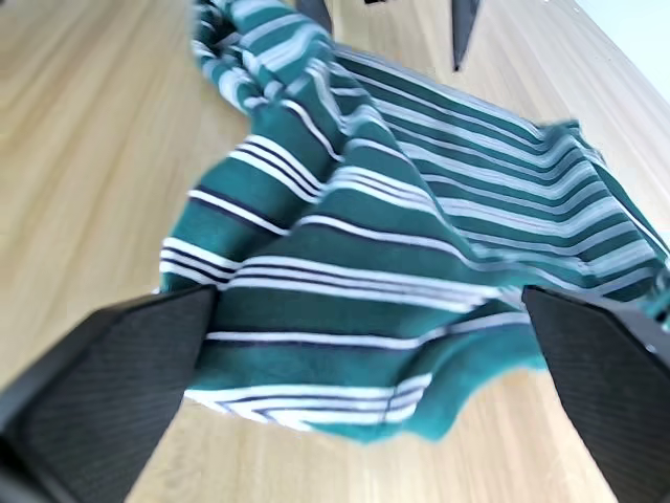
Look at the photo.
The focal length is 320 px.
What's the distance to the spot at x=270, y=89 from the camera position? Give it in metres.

That's 0.159 metres.

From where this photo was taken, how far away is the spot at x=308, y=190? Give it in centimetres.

Its depth is about 13.1 centimetres.

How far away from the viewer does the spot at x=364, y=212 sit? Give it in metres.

The depth is 0.129 metres.

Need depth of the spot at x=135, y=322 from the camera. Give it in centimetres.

Around 5.8 centimetres.

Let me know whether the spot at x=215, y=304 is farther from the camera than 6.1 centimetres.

yep

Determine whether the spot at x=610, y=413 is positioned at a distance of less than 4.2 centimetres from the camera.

nope

